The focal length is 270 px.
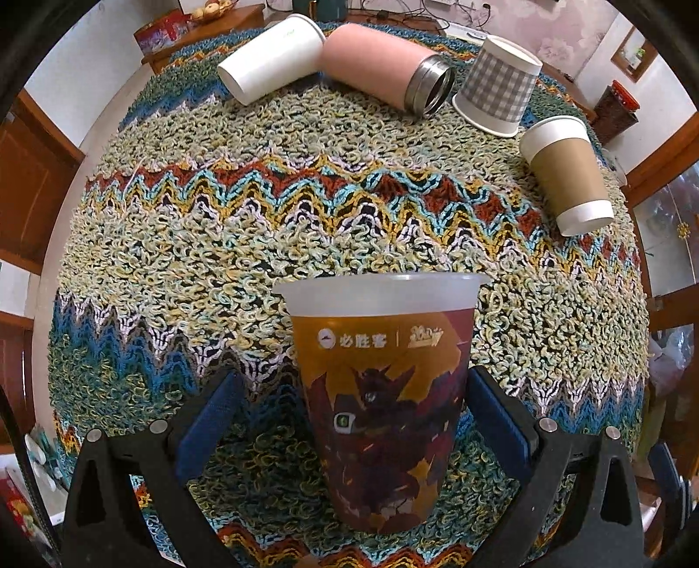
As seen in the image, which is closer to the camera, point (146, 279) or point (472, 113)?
point (146, 279)

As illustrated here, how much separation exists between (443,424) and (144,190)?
0.261 metres

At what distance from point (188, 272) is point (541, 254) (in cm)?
25.5

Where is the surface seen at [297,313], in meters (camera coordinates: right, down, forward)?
(-0.017, 0.007, 0.086)

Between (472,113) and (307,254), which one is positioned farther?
(472,113)

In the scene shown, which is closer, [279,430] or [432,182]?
[279,430]

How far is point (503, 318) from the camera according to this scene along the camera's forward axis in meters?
0.155

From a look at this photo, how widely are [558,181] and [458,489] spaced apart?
0.225 m

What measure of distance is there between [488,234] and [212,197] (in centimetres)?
19.5

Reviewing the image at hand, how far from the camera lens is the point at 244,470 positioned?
13.1 centimetres

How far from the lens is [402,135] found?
0.182 m

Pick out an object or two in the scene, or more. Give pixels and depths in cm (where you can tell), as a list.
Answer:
- brown paper cup (568, 175): 13.0 cm
- white cup (271, 57)
- printed red-brown plastic cup (380, 402): 7.7 cm
- knitted tablecloth (306, 227): 16.3 cm
- pink steel tumbler (385, 66): 14.6 cm
- checked cup (498, 92): 14.8 cm

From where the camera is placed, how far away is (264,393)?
144 millimetres

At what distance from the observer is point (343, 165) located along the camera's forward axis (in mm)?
175

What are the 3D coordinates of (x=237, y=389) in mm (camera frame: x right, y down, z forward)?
(-50, 43, 106)

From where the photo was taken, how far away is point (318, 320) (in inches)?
3.15

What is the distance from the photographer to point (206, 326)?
0.149 meters

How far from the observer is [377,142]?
7.10 inches
